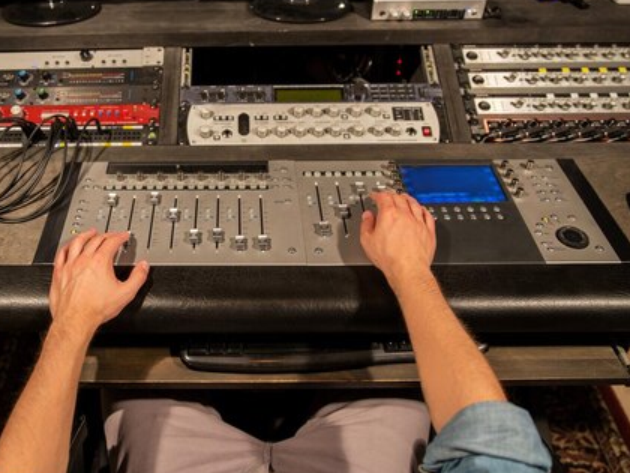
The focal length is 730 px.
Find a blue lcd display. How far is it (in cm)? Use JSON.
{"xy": [452, 183], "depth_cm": 119.1}
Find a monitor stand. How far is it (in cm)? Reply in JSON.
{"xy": [300, 8], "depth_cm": 140.7}
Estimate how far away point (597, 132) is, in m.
1.276
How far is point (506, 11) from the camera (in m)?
1.405
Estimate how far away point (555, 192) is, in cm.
117.4
